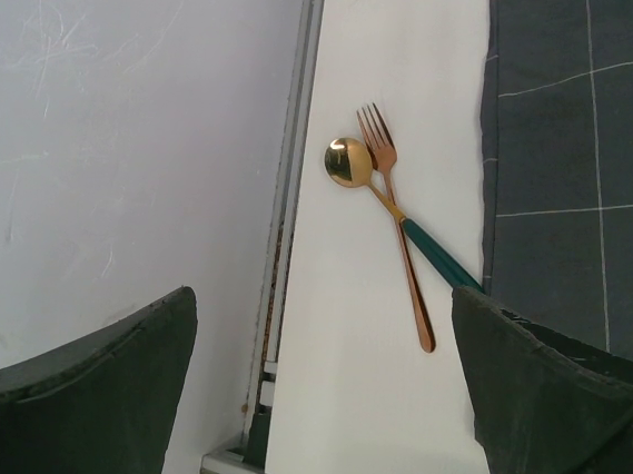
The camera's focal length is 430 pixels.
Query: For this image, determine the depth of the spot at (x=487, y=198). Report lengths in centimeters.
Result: 32.0 cm
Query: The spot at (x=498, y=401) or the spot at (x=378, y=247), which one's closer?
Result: the spot at (x=498, y=401)
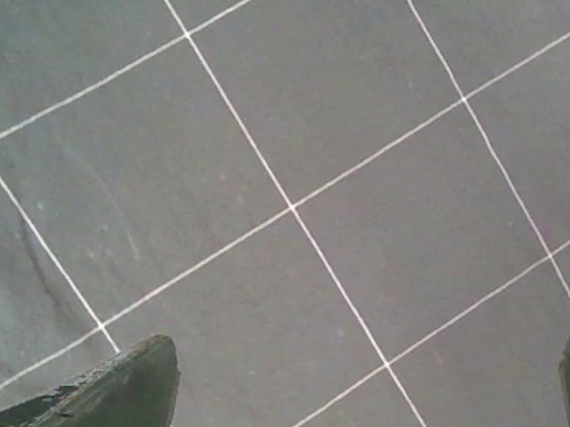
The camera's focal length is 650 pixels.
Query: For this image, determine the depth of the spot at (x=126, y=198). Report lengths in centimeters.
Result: 29.4 cm
